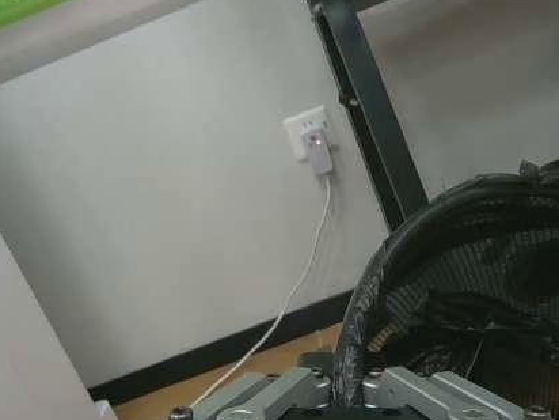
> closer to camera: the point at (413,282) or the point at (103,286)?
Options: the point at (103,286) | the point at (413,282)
the point at (413,282)
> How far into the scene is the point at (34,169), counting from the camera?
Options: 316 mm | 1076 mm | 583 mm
1076 mm
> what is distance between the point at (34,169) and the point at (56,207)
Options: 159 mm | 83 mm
83 mm
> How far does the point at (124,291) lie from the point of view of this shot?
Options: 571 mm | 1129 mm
1129 mm
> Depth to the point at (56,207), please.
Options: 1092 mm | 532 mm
1092 mm
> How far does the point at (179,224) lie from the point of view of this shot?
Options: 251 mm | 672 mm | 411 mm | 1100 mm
1100 mm
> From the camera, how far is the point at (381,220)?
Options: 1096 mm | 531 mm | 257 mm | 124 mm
1096 mm
